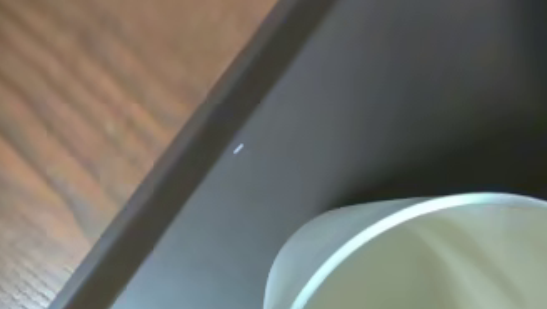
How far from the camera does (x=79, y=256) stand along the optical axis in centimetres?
20.5

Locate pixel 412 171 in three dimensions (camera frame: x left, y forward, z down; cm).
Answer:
(-5.2, 20.5, 0.7)

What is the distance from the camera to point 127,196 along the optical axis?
208 millimetres

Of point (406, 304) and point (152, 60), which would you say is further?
point (152, 60)

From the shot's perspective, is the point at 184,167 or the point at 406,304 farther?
the point at 184,167

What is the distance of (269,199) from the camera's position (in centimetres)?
20.5

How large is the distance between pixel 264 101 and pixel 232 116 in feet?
0.044

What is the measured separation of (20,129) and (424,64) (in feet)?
0.527

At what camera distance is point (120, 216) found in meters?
0.207

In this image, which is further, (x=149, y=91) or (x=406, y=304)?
(x=149, y=91)

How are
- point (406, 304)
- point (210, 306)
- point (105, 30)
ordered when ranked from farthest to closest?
point (105, 30)
point (210, 306)
point (406, 304)

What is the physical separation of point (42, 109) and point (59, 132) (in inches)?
0.48

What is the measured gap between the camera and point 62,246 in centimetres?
20.5

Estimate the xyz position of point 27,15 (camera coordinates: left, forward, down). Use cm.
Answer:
(10.1, 22.2, -5.7)

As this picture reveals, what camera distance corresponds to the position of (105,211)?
8.16 inches

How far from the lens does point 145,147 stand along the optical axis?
21.1 cm

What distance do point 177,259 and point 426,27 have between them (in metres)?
0.131

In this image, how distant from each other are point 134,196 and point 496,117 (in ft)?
0.464

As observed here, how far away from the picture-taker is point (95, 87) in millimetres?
216

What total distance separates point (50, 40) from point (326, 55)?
0.365 ft

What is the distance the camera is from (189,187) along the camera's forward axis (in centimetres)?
20.7

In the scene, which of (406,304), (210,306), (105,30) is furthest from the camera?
(105,30)

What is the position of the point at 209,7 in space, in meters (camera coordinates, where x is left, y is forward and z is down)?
(0.026, 0.221, -0.059)
